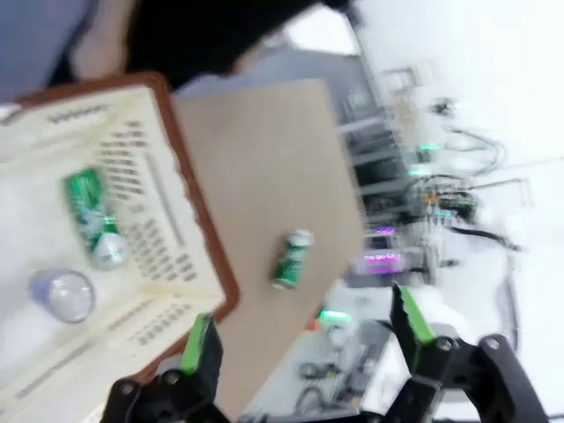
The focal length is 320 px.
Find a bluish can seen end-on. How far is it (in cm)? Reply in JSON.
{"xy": [62, 295], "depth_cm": 23.6}
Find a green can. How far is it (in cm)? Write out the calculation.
Position in the image: (291, 257)
Edges: (281, 287), (300, 230)
Apparent size = sqrt((300 - 281)**2 + (287 - 230)**2) = 60 px
Real size ~ 13.7 cm
Distance from the camera = focal length * real size / apparent size = 320 * 13.7 / 60 = 73.1 cm
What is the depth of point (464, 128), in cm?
341.4
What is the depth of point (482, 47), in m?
2.863
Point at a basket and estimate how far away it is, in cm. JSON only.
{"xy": [189, 221], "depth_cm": 30.9}
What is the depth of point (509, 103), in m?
2.974
